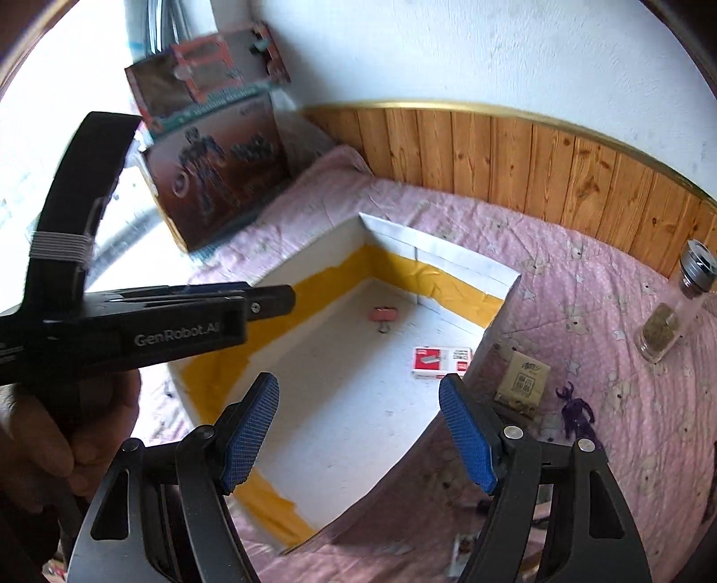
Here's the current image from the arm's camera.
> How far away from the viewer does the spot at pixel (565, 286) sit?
approx. 0.354 meters
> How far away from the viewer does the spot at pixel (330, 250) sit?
approx. 0.343 meters
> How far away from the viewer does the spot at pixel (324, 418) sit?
approx. 0.291 meters
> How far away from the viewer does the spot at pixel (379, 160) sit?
approx. 0.683 meters
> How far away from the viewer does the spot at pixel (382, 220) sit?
approx. 0.328 meters
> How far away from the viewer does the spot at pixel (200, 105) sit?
approx. 0.498 meters
